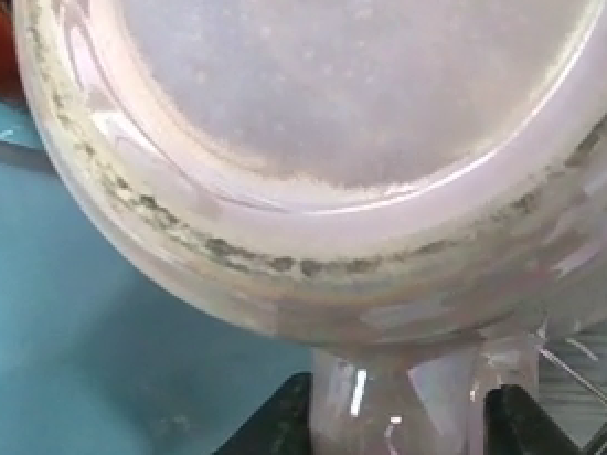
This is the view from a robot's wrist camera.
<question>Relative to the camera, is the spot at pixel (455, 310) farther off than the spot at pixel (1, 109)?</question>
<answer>Nope.</answer>
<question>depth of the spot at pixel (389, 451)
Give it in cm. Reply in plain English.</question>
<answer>11.6 centimeters or so.</answer>
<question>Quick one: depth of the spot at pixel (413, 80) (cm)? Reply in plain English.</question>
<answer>Maybe 10.1 centimeters.</answer>
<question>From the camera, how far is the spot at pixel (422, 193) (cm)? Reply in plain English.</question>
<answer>10.0 centimeters.</answer>
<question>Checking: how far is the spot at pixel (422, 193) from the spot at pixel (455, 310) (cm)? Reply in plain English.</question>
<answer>roughly 1.4 centimeters</answer>
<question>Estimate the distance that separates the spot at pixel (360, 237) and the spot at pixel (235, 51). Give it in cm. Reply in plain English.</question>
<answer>Somewhere around 2.5 centimeters.</answer>
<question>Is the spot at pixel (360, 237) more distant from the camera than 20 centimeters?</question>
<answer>Nope.</answer>
